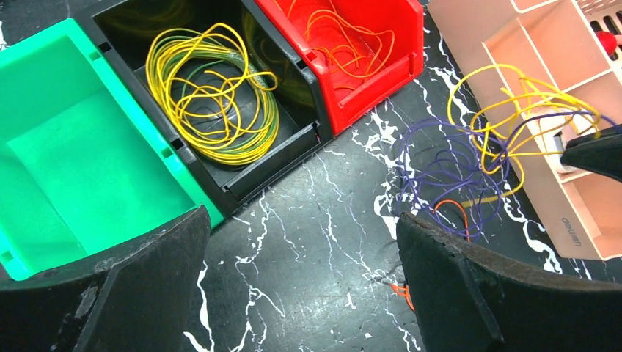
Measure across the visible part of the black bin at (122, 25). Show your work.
True size ≈ 11.8 cm
Edge pixels: (150, 117), (273, 25)
Size in pixels = √((273 - 150)² + (117 - 25)²) = 154 px
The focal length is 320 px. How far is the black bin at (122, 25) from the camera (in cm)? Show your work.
Distance = focal length · true size / size in pixels = 320 · 11.8 / 154 = 24.5 cm
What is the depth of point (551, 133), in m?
0.32
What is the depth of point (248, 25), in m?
0.27
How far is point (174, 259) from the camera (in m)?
0.11
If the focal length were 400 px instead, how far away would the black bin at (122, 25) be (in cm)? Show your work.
Distance = focal length · true size / size in pixels = 400 · 11.8 / 154 = 30.6 cm
